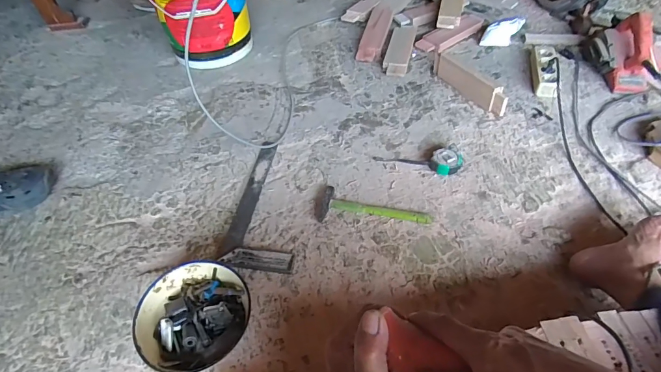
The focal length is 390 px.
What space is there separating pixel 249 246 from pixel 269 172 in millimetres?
209

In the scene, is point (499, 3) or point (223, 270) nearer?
point (223, 270)

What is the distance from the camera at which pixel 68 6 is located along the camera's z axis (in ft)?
5.472

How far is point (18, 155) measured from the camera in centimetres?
105.4

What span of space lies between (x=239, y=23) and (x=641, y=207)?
1178 millimetres

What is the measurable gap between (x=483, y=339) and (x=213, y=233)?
671 mm

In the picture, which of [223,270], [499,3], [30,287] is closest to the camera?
[223,270]

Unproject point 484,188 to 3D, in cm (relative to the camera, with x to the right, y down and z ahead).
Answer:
(34.3, 0.7, 86.4)

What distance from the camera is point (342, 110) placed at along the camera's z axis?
42.38 inches

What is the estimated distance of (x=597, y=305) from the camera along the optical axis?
695 mm

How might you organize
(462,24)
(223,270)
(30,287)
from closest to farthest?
(223,270) → (30,287) → (462,24)

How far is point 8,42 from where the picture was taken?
4.859 feet

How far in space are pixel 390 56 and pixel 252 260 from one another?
76.6 cm

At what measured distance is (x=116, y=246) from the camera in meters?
0.834

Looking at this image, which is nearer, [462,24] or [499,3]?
[462,24]

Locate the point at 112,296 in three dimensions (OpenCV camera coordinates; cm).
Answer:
(-42.3, 21.4, 75.1)

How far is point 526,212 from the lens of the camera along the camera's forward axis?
0.824m

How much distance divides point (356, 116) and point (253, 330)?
609 mm

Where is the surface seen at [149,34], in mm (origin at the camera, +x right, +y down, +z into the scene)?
(-675, -563, 1444)

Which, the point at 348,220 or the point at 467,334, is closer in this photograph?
the point at 467,334

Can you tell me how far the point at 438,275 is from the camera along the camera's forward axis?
2.450 ft

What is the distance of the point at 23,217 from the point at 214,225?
0.454m

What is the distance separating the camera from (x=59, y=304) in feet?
2.454
